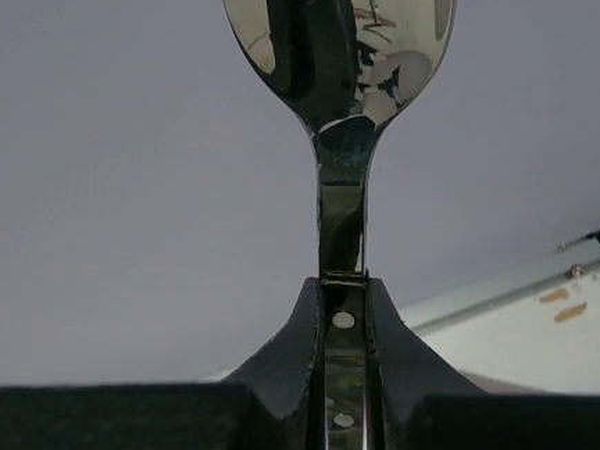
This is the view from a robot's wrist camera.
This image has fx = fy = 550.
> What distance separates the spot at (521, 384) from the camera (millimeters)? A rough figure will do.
398
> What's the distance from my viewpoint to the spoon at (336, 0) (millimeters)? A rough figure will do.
99
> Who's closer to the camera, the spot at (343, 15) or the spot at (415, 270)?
spot at (343, 15)
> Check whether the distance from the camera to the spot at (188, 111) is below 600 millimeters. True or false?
True.
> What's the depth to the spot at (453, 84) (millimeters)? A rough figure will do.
306
